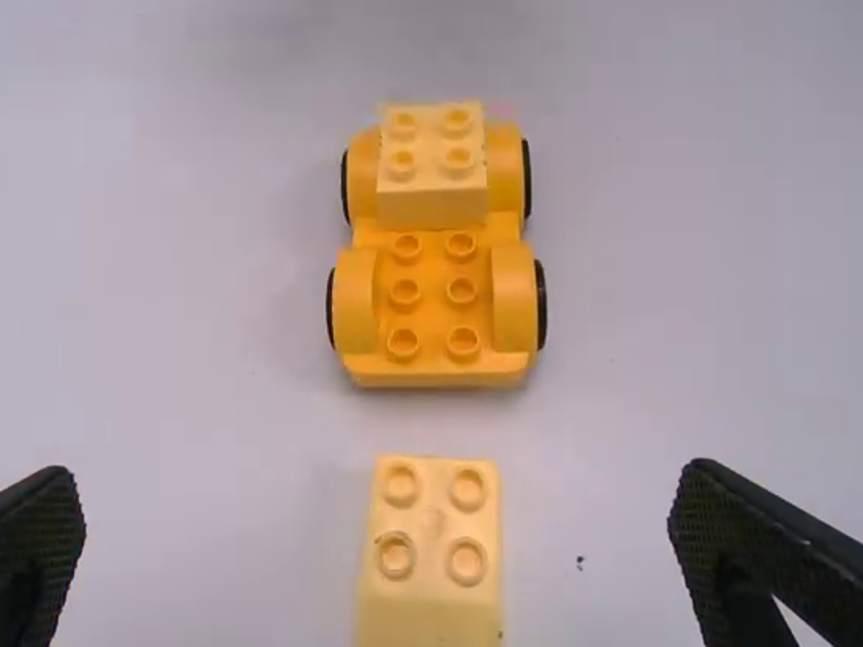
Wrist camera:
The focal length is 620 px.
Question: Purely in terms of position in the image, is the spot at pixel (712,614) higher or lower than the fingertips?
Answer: lower

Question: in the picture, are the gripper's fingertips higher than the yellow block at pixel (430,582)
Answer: yes

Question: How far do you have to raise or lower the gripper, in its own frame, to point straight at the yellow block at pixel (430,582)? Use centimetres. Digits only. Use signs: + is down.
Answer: 4.9

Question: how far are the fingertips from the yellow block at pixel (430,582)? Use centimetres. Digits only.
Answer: 5.5

